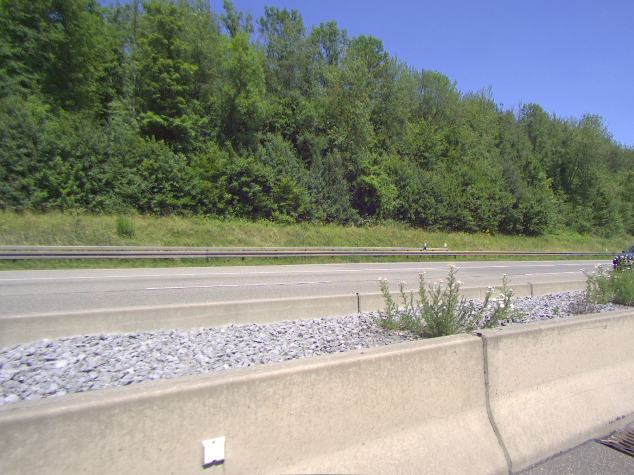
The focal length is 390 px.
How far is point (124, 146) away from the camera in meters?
25.4

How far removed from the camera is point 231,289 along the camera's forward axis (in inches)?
413

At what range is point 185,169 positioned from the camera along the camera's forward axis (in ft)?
95.1

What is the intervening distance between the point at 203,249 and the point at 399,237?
17989 millimetres

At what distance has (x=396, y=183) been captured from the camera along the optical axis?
3825 centimetres

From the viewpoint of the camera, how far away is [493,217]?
4290 centimetres

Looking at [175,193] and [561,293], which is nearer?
[561,293]

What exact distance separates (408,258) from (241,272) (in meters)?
15.6

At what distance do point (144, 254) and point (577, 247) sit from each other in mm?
42911

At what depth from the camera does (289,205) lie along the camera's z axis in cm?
3069

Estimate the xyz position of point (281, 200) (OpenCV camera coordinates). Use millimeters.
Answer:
(-2670, -2714, 29749)

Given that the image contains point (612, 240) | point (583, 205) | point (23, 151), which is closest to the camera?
point (23, 151)

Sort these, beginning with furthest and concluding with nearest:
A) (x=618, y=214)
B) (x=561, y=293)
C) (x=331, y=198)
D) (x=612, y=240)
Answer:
1. (x=618, y=214)
2. (x=612, y=240)
3. (x=331, y=198)
4. (x=561, y=293)

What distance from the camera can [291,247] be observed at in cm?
2287

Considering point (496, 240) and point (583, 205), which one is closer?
point (496, 240)

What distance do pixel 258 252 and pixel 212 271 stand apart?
21.8 ft

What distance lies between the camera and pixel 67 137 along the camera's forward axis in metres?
23.4

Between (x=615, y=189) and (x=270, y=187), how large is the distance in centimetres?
7229

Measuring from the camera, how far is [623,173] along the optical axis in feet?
241

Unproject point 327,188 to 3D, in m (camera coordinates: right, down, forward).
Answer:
(0.84, -3.96, 32.96)

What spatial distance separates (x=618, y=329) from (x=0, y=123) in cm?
2741

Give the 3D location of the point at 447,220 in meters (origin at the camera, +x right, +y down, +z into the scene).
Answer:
(14.08, -1.76, 41.87)
